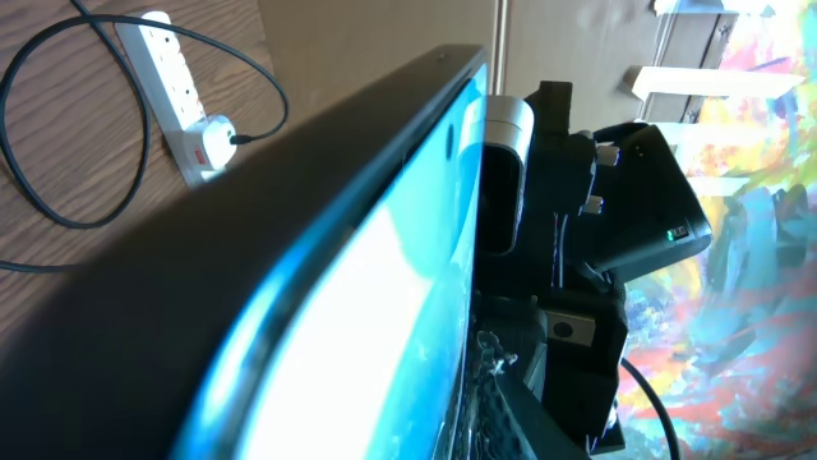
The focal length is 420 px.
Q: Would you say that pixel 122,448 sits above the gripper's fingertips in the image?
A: No.
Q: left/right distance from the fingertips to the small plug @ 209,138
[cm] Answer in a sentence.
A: Lining my fingers up with the small plug @ 209,138 takes a sideways move of 21.8 cm left.
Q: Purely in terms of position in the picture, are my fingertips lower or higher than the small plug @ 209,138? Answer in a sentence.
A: In the picture, the fingertips appear lower than the small plug @ 209,138.
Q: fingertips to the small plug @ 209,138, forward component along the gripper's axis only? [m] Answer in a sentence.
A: Only counting the approach direction, the small plug @ 209,138 is forward of the fingertip plane by 0.377 m.
